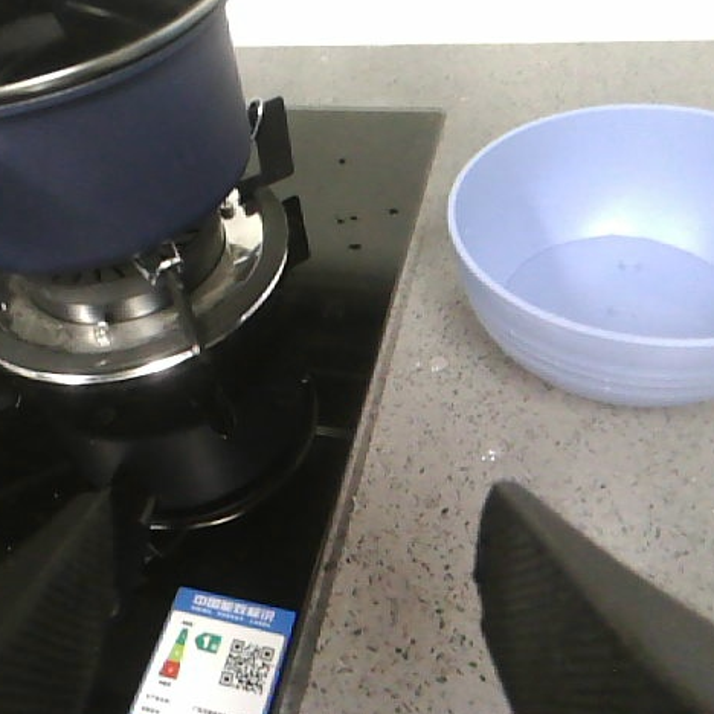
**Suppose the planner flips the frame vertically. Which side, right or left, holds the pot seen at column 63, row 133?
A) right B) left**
B) left

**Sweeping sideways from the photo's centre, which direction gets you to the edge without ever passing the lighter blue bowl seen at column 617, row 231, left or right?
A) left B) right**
A) left

